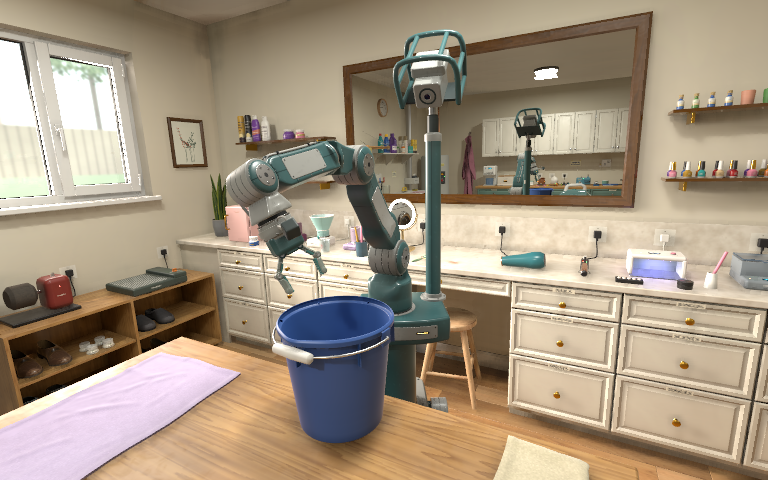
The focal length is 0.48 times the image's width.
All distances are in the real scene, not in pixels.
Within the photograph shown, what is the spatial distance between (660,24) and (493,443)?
2031 mm

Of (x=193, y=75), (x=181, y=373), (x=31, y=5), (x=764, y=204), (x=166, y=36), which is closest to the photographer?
(x=181, y=373)

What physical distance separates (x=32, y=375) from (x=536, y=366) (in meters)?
2.505

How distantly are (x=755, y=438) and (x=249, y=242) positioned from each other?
8.940 feet

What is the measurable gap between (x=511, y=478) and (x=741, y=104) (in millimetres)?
1895

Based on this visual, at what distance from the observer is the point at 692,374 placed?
60.34 inches

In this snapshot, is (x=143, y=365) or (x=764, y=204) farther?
(x=764, y=204)

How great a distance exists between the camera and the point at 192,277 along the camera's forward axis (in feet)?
8.887

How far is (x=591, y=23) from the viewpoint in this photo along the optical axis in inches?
73.03

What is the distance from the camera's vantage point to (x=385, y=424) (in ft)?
2.497

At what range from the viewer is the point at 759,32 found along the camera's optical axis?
1613 millimetres

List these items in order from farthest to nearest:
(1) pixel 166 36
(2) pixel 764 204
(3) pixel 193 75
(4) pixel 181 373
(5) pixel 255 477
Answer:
(3) pixel 193 75, (1) pixel 166 36, (2) pixel 764 204, (4) pixel 181 373, (5) pixel 255 477

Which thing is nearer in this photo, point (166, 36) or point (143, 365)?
point (143, 365)

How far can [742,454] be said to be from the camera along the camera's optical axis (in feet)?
4.983

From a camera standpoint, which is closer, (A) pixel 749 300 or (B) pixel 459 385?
(A) pixel 749 300

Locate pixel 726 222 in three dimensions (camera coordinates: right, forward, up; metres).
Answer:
(1.594, 1.781, 0.081)

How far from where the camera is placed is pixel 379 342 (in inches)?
26.49

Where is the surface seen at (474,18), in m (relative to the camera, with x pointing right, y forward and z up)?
(0.503, 2.125, 1.230)

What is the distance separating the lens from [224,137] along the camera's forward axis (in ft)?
10.523

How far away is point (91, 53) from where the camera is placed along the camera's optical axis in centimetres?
244.1

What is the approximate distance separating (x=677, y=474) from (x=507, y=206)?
1426 mm

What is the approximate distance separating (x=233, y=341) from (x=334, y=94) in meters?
1.989

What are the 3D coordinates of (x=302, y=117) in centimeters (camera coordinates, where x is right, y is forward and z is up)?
(-59.6, 279.6, 89.5)
